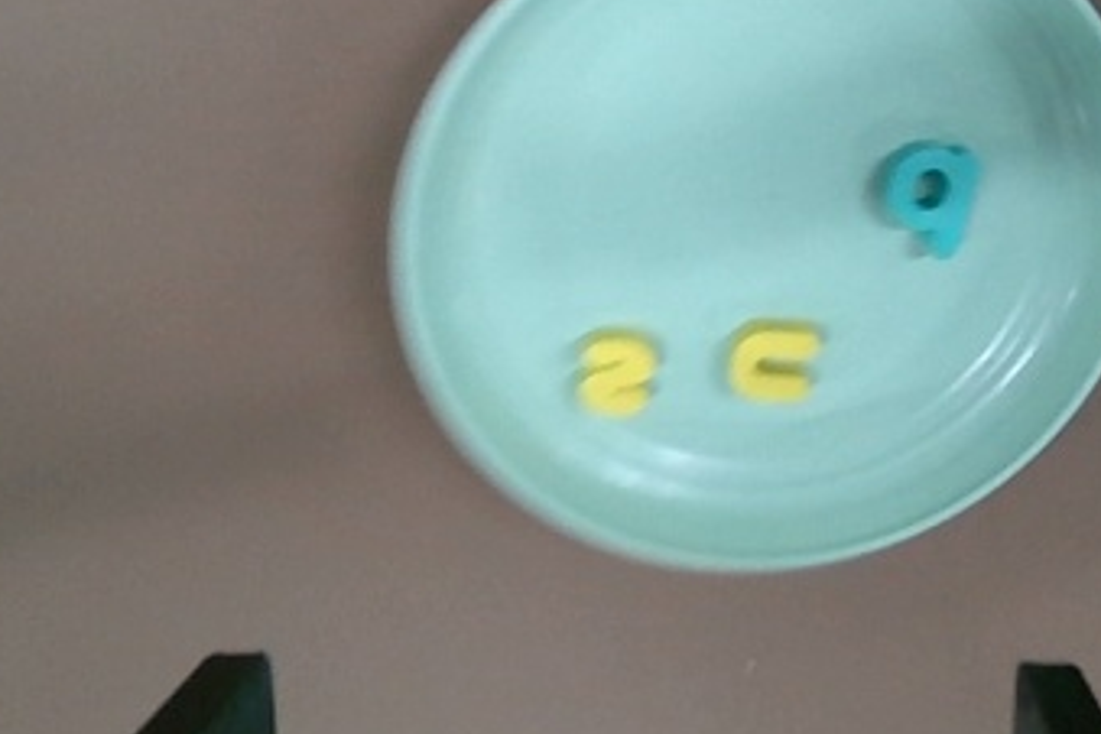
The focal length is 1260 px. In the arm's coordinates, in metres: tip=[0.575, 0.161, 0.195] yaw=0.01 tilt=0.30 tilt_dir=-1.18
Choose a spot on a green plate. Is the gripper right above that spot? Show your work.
Green plate: pixel (725, 326)
Where the gripper would land: (611, 191)
Error right in the picture: about 0.031 m
Error up in the picture: about -0.043 m
Picture right, in the arm's axes = (cos(yaw), sin(yaw)) = (cos(0.01), sin(0.01)) = (1.000, 0.010)
Picture up, in the arm's axes = (-sin(yaw), cos(yaw)) = (-0.010, 1.000)
Move = error right * picture right + error up * picture up = 0.031 * (1.000, 0.010) + (-0.043) * (-0.010, 1.000) = (0.031, -0.043) m
New position = tip + move = (0.575, 0.161) + (0.031, -0.043) = (0.606, 0.118) m
Distance to move = sqrt(0.031^2 + (-0.043)^2) = 0.053 m
Lined up (within 0.02 m)? 0.053 >= 0.02, so no
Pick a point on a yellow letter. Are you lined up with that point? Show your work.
Yellow letter: pixel (618, 358)
Where the gripper would land: (611, 191)
Error right in the picture: about 0.000 m
Error up in the picture: about -0.050 m
Picture right, in the arm's axes = (cos(yaw), sin(yaw)) = (cos(0.01), sin(0.01)) = (1.000, 0.010)
Picture up, in the arm's axes = (-sin(yaw), cos(yaw)) = (-0.010, 1.000)
Move = error right * picture right + error up * picture up = 0.000 * (1.000, 0.010) + (-0.050) * (-0.010, 1.000) = (0.001, -0.050) m
New position = tip + move = (0.575, 0.161) + (0.001, -0.050) = (0.576, 0.111) m
Distance to move = sqrt(0.001^2 + (-0.050)^2) = 0.050 m
Lined up (within 0.02 m)? 0.050 >= 0.02, so no
